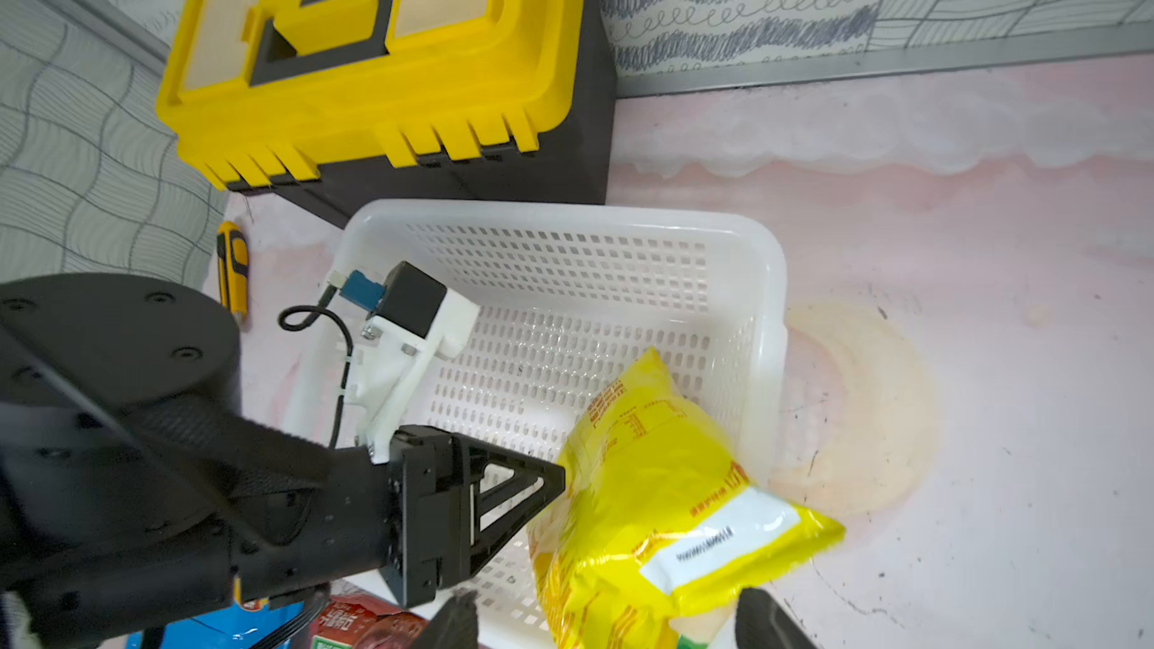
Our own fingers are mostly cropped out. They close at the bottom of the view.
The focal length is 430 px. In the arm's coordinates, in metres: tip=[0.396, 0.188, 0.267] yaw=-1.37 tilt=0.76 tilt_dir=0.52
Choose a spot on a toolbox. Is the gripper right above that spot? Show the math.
Toolbox: at (336, 104)
Going straight down, the gripper lands at: (663, 560)
Error right in the picture ≈ -0.218 m
Error up in the picture ≈ 0.264 m
Picture right, in the arm's axes = (cos(yaw), sin(yaw)) = (cos(-1.37), sin(-1.37)) = (0.199, -0.980)
Picture up, in the arm's axes = (-sin(yaw), cos(yaw)) = (0.980, 0.199)
Move = error right × picture right + error up × picture up = -0.218 × (0.199, -0.980) + 0.264 × (0.980, 0.199) = (0.215, 0.266) m
Target = tip + move = (0.396, 0.188) + (0.215, 0.266) = (0.611, 0.454) m
Distance to move = √(0.215² + 0.266²) = 0.342 m
Lined up (within 0.02 m)? 0.342 ≥ 0.02, so no
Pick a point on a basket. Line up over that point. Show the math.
Basket: at (594, 283)
Going straight down, the gripper lands at: (663, 560)
Error right in the picture ≈ -0.072 m
Error up in the picture ≈ 0.178 m
Picture right, in the arm's axes = (cos(yaw), sin(yaw)) = (cos(-1.37), sin(-1.37)) = (0.199, -0.980)
Picture up, in the arm's axes = (-sin(yaw), cos(yaw)) = (0.980, 0.199)
Move = error right × picture right + error up × picture up = -0.072 × (0.199, -0.980) + 0.178 × (0.980, 0.199) = (0.160, 0.106) m
Target = tip + move = (0.396, 0.188) + (0.160, 0.106) = (0.556, 0.294) m
Distance to move = √(0.160² + 0.106²) = 0.192 m
Lined up to begin with (within 0.02 m)? 0.192 ≥ 0.02, so no
